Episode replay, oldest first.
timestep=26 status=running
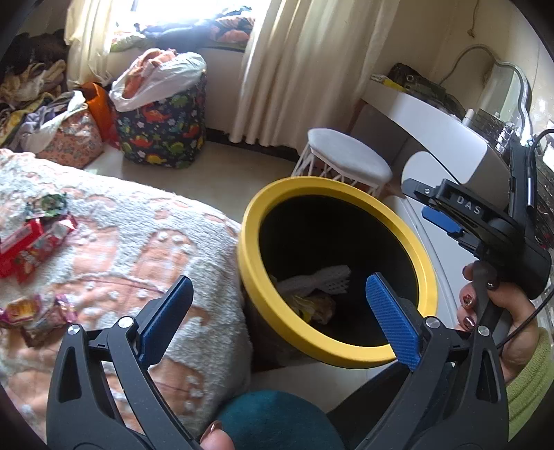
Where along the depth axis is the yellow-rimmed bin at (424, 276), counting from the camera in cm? 23.2 centimetres
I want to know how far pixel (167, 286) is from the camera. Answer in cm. 16.5 centimetres
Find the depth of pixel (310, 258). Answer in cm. 38.1 centimetres
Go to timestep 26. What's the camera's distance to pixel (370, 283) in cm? 10.2 centimetres
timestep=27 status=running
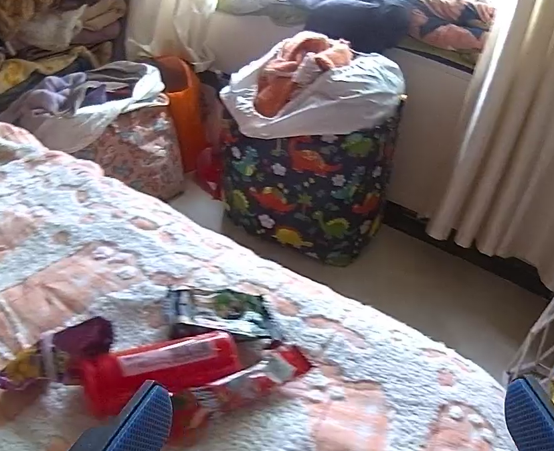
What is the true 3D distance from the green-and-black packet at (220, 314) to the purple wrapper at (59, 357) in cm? 11.3 centimetres
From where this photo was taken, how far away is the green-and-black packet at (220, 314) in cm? 27.3 centimetres
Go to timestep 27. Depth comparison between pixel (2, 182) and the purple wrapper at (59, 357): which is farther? pixel (2, 182)
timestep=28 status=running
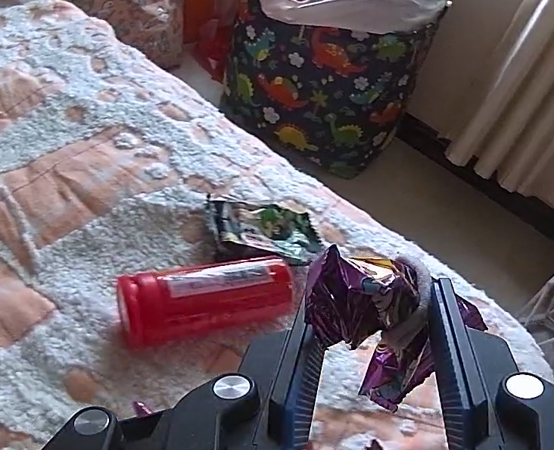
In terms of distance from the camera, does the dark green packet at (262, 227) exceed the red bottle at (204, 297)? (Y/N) Y
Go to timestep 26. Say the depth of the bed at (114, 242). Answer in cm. 17.2 centimetres
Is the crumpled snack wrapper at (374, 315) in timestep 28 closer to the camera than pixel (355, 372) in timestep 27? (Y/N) Y
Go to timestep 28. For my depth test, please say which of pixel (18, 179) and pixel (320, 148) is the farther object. pixel (320, 148)
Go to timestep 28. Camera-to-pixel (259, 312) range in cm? 23.8 centimetres
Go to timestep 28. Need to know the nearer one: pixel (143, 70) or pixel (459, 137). pixel (143, 70)
